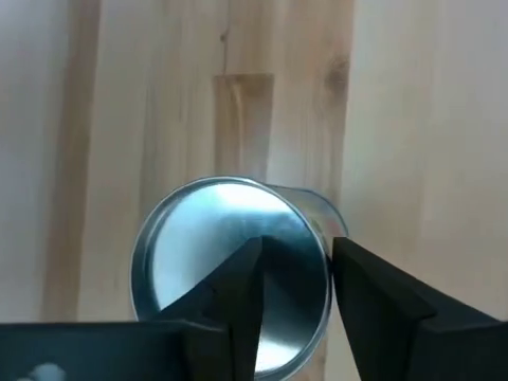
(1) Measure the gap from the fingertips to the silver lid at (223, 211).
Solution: 2.7 centimetres.
